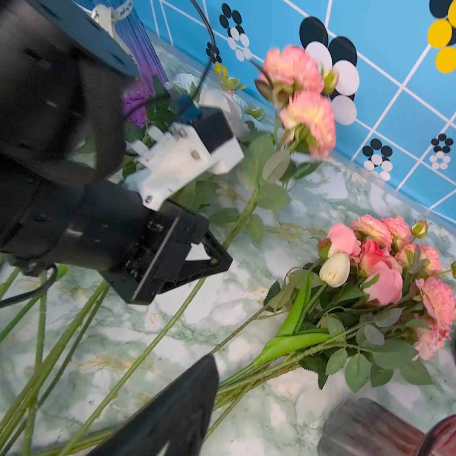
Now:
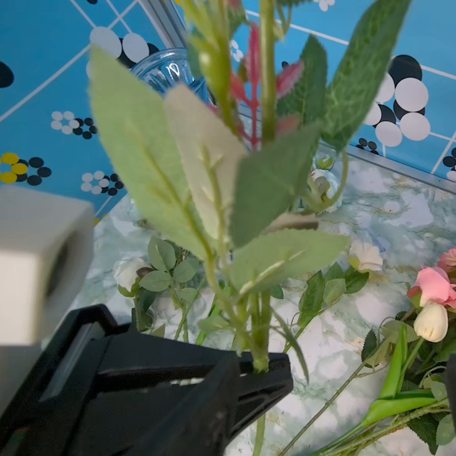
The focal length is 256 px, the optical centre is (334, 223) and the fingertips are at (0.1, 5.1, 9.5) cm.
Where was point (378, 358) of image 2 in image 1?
[281, 301]
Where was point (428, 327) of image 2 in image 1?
[332, 271]
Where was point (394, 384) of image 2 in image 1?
[293, 323]
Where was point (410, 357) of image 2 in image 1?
[312, 300]
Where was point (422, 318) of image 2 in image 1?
[328, 264]
